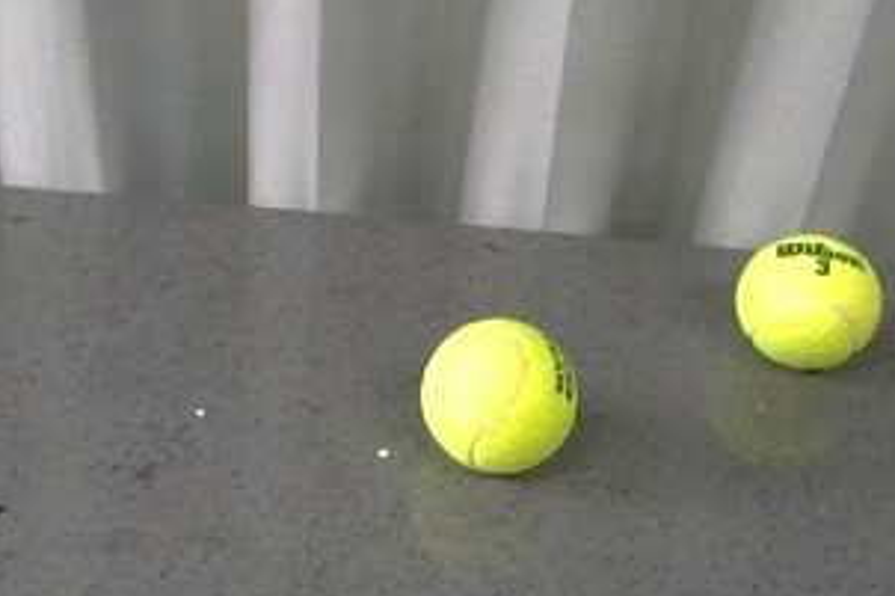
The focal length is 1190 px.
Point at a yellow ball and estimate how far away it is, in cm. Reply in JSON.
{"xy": [810, 303], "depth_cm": 56.5}
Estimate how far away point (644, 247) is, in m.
0.712
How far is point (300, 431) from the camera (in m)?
0.540
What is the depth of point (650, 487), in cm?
52.0
